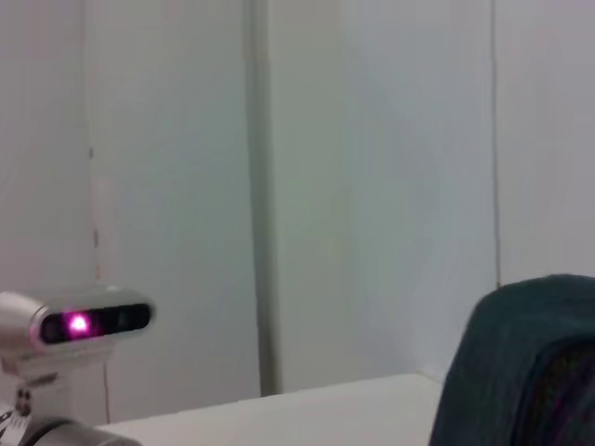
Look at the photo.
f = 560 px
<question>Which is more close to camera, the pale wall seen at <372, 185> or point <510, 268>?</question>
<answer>Point <510, 268>.</answer>
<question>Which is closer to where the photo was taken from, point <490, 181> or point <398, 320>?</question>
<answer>Point <490, 181>.</answer>
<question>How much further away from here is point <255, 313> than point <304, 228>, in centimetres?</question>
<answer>About 19.7 cm.</answer>
